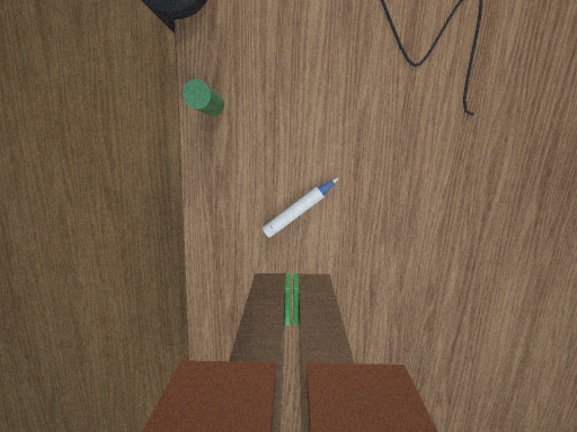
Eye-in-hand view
### I need to center on the cylinder. Shift left or right?
left

### Left or right of the claw is the point at (522, 300)?
right

### Find the gripper displacement, left-right and up-down in the camera view, that aligns it with the point at (274, 32). (in meters)
0.021 m to the left; 0.186 m up

### What's the camera depth reading for the marker? (in meters)
0.338 m

### Tell me how far the end effector's fingertips are from the point at (238, 106). (in meters)
0.267 m

### Could you tell me how far to the left or right the marker is from the fingers? (in meters)
0.006 m to the right

